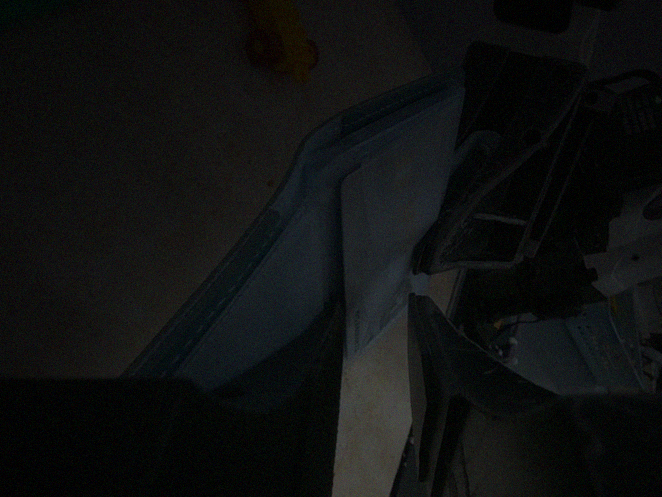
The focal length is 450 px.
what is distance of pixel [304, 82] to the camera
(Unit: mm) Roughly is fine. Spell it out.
Three hundred seventy-nine millimetres.
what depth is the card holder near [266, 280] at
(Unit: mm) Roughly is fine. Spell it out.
One hundred two millimetres.
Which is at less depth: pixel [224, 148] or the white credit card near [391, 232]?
The white credit card near [391, 232].
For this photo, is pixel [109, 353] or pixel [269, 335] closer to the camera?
Pixel [269, 335].
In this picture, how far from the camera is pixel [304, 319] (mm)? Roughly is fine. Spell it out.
One hundred twenty-two millimetres.
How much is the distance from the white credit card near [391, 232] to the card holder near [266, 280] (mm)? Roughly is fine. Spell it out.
Fifty-six millimetres.
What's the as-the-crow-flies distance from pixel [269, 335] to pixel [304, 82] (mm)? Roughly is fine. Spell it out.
Three hundred fourteen millimetres.
